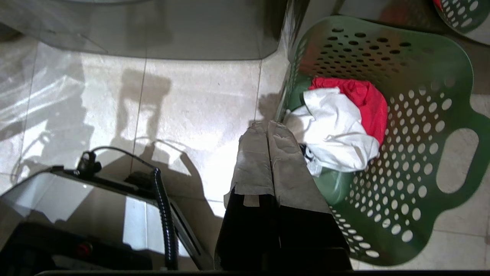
Compute the real length of the white garment at pixel (324,125).
=> roughly 21.2 cm
Let's figure out how wide the white garment at pixel (324,125) is.
=> roughly 15.0 cm
